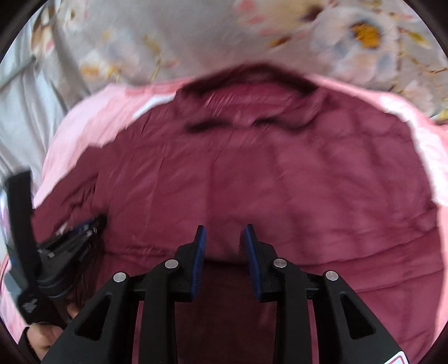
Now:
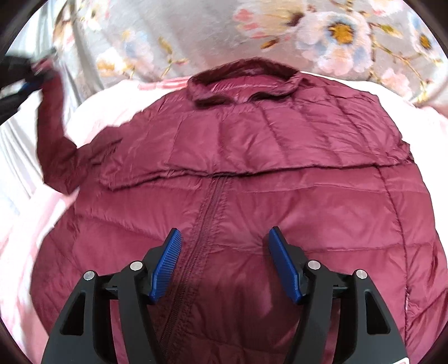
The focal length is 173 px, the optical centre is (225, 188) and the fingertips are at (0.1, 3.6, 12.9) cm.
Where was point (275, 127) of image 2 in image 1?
[286, 180]
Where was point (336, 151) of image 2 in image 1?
[358, 229]
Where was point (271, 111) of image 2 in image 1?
[281, 149]
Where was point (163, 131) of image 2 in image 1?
[143, 168]
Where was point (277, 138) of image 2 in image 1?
[286, 199]
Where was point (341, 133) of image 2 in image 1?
[367, 195]
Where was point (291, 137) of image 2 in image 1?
[304, 199]
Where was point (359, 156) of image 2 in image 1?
[383, 240]
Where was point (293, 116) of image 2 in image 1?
[309, 161]
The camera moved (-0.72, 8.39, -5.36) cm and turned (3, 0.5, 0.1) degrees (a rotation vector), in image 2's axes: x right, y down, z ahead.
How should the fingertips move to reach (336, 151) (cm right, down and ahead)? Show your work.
In image 1: (358, 229)
Lens distortion: too large to triangulate
Depth ≈ 16.0 cm
Right of the camera ≈ 12.3 cm
Down from the camera ≈ -4.1 cm
Offset = (right, down, depth) − fingertips = (12.3, -4.1, 16.0) − (0.1, 3.6, 12.9) = (12.2, -7.7, 3.1) cm
Between the fingers? no
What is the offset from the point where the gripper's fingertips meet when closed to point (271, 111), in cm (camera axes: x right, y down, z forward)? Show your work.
In image 1: (281, 149)
Lens distortion: too large to triangulate
Depth ≈ 23.4 cm
Right of the camera ≈ 6.9 cm
Down from the camera ≈ -11.6 cm
Offset = (right, down, depth) − fingertips = (6.9, -11.6, 23.4) − (0.1, 3.6, 12.9) = (6.8, -15.2, 10.5) cm
Between the fingers? no
